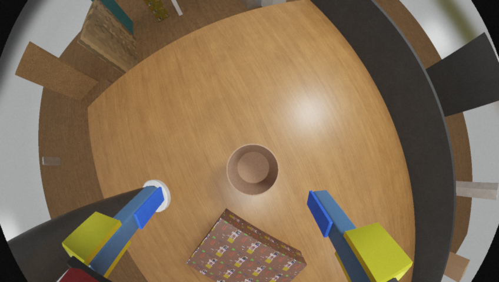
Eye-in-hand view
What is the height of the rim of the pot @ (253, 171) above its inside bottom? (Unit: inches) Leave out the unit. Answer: 3.1
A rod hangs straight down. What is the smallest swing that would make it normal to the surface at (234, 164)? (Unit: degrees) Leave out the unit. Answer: 81
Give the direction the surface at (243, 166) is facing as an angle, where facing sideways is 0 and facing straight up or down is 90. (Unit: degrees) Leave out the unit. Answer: 90
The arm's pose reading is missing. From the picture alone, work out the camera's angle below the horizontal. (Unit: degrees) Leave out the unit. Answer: 84
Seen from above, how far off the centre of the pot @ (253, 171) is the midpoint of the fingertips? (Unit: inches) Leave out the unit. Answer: 0.4
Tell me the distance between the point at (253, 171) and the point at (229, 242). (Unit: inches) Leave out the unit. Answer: 6.9
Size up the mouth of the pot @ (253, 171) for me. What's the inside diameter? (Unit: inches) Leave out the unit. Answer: 3.8
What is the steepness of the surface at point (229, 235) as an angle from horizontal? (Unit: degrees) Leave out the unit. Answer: 0
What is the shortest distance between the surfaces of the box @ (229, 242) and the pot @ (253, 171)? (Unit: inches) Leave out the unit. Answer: 2.9
